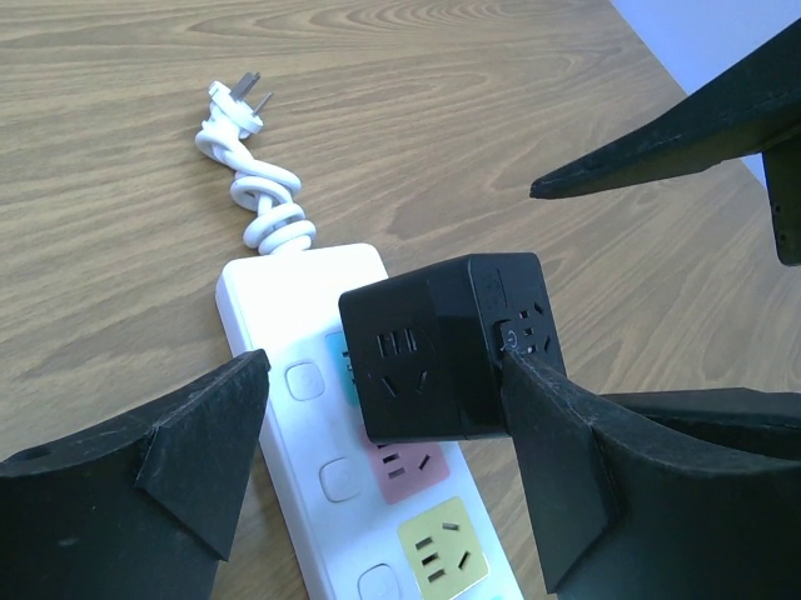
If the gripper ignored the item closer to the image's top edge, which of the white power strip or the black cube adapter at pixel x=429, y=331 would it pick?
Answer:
The white power strip.
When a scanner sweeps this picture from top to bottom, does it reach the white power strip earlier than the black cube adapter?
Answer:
No.
